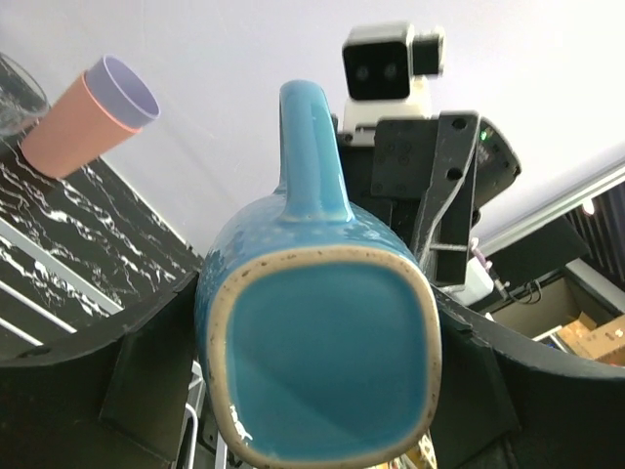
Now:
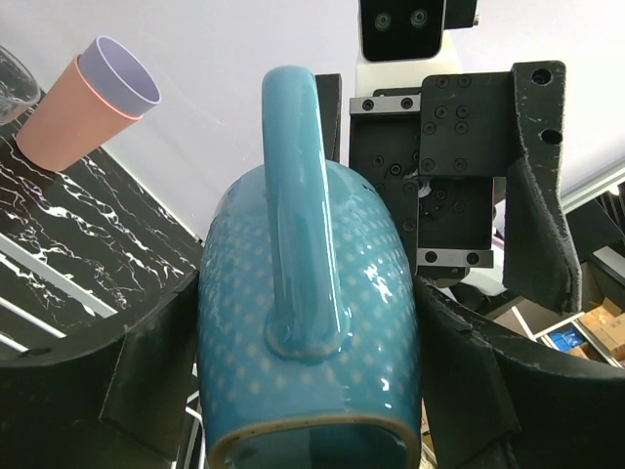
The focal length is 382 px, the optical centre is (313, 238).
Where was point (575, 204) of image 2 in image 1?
[546, 220]
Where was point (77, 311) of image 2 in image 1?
[76, 310]
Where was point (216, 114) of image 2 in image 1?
[209, 128]
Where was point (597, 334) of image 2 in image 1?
[573, 348]
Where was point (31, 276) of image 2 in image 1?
[34, 275]
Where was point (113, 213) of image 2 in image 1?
[110, 219]
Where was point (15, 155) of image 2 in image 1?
[20, 162]
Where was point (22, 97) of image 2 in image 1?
[29, 109]
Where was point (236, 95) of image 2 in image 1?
[230, 110]
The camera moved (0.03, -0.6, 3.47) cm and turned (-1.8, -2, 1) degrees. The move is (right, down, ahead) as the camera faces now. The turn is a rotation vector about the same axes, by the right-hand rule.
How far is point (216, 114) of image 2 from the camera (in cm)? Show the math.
In image 1: (209, 128)
Lens distortion: small
Without the rotation = (209, 128) rotated by (1.8, 2, -1) degrees = (220, 118)
Parallax in x = 220 - 216 = 4 px, too small to triangulate
Depth ≈ 64.4 cm
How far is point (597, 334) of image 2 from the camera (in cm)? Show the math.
In image 1: (573, 348)
Lens distortion: small
Without the rotation = (573, 348) rotated by (1.8, 2, -1) degrees = (593, 333)
Parallax in x = 593 - 597 = -4 px, too small to triangulate
Depth ≈ 256.0 cm
